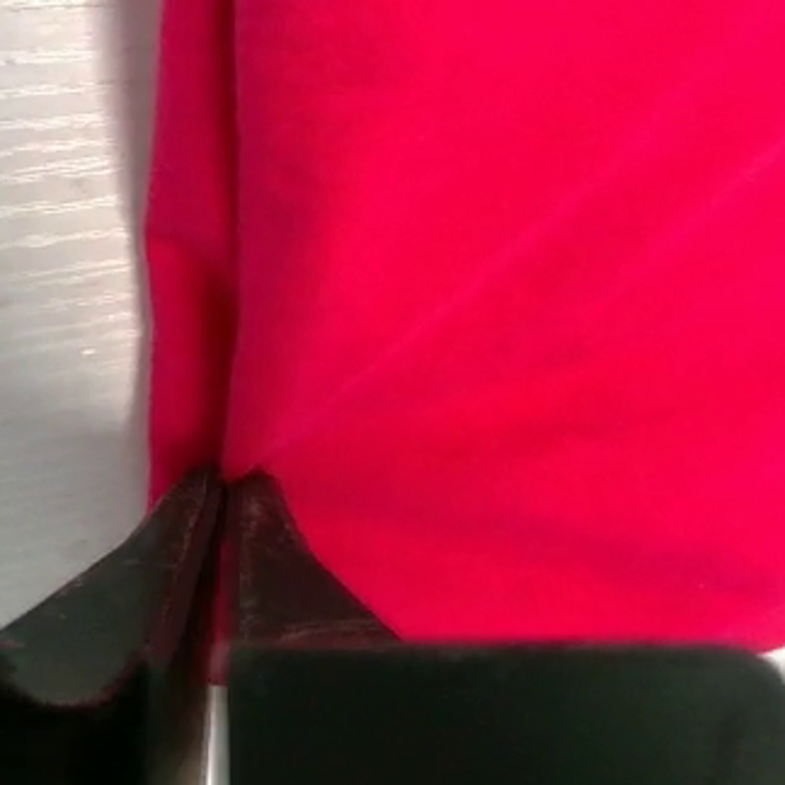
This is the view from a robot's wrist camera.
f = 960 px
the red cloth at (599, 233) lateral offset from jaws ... Right by 0.061 meters.
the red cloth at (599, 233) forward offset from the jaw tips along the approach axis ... 0.036 meters.
